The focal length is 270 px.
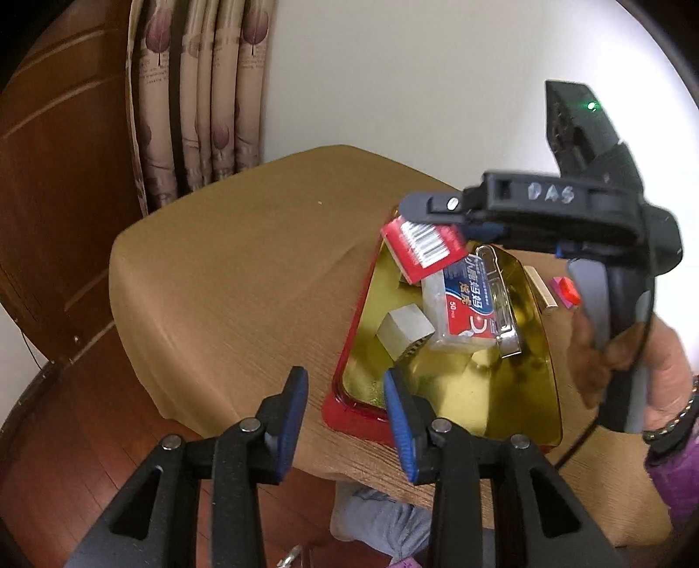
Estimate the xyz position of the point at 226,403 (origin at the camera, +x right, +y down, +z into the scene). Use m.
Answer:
(-0.094, 0.084, 0.187)

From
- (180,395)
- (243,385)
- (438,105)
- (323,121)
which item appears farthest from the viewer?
(323,121)

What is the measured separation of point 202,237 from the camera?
0.293 meters

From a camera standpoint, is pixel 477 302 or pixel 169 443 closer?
pixel 169 443

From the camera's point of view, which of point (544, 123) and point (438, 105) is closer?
point (544, 123)

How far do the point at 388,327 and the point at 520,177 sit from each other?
146 mm

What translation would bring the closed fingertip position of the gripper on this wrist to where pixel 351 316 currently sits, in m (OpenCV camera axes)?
(0.006, -0.017, 0.122)

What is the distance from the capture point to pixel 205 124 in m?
0.581

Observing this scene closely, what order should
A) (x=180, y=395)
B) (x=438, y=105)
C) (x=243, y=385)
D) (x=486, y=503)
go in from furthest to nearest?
(x=438, y=105), (x=180, y=395), (x=243, y=385), (x=486, y=503)

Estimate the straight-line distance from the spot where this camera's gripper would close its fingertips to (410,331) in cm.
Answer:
8.2

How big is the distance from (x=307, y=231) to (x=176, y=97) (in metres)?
0.624

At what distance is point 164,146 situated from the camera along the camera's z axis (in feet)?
1.648

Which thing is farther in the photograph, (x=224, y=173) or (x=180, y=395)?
(x=224, y=173)

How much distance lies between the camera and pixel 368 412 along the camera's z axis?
0.454 ft

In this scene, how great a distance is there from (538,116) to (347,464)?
2.157 feet

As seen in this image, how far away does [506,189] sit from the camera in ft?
0.311

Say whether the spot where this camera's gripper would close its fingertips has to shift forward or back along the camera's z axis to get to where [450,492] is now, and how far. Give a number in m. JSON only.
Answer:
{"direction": "back", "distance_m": 0.083}

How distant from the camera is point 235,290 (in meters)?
0.249

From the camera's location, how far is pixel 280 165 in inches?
18.16

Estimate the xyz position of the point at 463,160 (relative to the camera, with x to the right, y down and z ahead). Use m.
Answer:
(0.267, -0.312, 0.511)

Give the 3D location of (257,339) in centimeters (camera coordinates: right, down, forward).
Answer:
(-7.6, 3.6, 22.0)

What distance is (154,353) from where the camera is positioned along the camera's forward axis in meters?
0.278

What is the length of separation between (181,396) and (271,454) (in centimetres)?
32.5

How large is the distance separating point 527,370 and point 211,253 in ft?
1.153

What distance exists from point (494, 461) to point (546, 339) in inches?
7.89

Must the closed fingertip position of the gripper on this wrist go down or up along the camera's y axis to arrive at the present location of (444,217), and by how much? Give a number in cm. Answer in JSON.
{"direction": "up", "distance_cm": 7.6}

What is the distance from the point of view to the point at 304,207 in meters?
0.367
